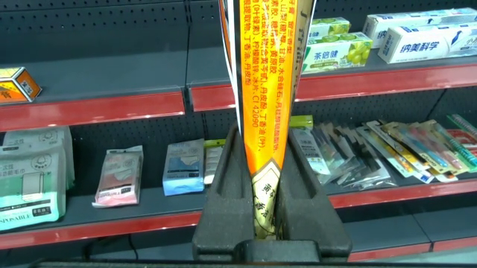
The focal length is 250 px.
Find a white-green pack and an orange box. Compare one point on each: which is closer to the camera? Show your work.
White-green pack: at (32, 161), depth ≈ 71.7 cm
Orange box: at (20, 89), depth ≈ 38.7 cm
Compare the depths: 38.7 < 71.7
Answer: orange box
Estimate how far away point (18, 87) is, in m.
0.384
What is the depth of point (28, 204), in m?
0.685
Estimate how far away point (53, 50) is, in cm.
54.0
